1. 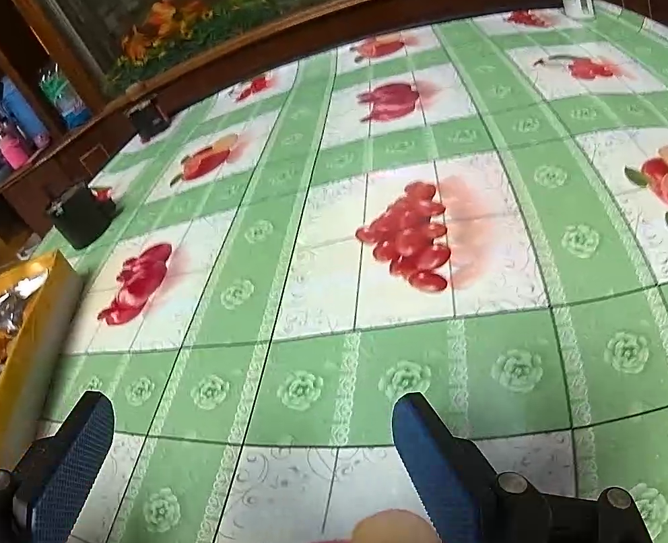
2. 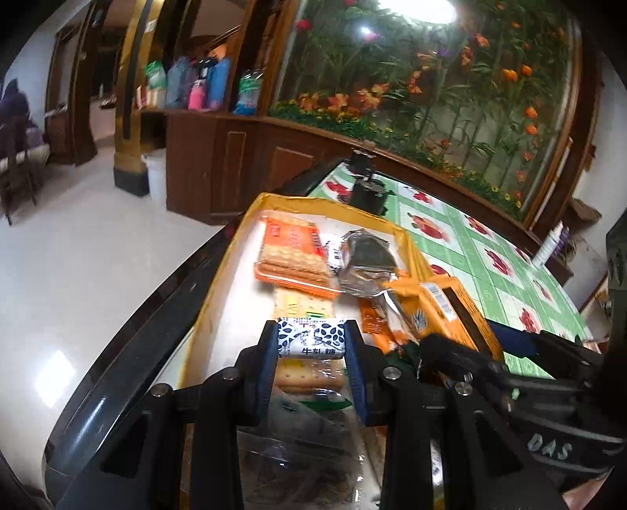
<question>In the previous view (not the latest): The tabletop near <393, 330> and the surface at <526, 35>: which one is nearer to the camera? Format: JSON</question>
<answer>{"value": "tabletop near <393, 330>"}</answer>
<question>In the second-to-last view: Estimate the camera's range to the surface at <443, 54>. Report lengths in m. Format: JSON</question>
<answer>{"value_m": 0.423}</answer>
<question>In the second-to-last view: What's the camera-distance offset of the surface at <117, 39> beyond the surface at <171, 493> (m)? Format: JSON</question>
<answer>{"value_m": 0.996}</answer>
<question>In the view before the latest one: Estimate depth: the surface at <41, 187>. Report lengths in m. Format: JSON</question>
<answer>{"value_m": 1.318}</answer>
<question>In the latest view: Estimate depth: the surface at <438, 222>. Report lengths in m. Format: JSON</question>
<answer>{"value_m": 0.484}</answer>
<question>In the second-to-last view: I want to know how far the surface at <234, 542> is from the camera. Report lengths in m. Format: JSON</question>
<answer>{"value_m": 0.141}</answer>
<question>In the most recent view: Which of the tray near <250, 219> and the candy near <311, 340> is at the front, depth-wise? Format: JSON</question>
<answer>{"value": "candy"}</answer>
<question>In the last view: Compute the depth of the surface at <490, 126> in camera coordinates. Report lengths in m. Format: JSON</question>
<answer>{"value_m": 0.949}</answer>
